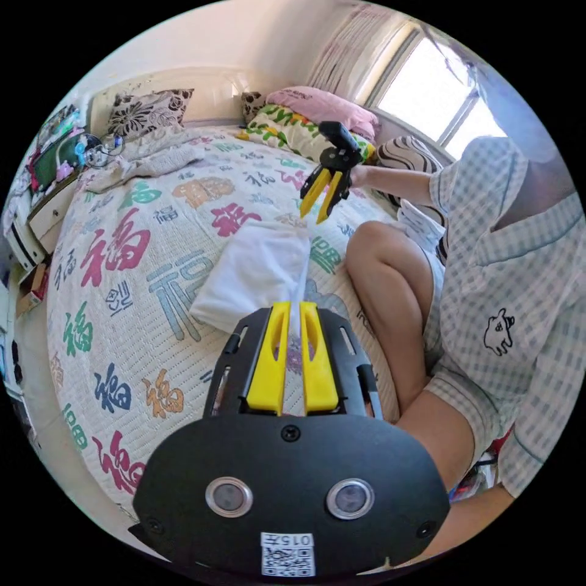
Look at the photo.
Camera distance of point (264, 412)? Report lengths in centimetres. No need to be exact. About 6 cm.
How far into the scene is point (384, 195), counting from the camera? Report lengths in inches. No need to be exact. Roughly 40 in from the viewpoint.
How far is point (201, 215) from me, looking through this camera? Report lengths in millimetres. I'd say 389 mm.
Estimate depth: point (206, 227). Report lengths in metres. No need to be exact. I'd say 0.37 m.
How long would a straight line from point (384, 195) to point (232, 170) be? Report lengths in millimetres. About 1047 mm.
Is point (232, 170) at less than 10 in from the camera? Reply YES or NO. NO
